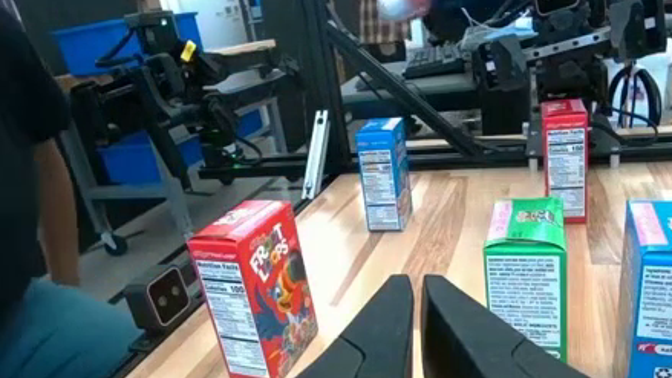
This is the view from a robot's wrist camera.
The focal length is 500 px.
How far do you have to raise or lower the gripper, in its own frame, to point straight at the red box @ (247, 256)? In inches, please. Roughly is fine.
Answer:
Down by 3 in
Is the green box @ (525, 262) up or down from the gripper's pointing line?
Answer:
Down
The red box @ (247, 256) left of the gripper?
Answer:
Yes
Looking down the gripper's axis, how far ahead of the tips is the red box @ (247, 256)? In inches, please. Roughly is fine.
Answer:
Approx. 8 in
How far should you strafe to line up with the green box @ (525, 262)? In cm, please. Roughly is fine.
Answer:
Right by 7 cm
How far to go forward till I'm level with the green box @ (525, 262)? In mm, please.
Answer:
Approx. 136 mm
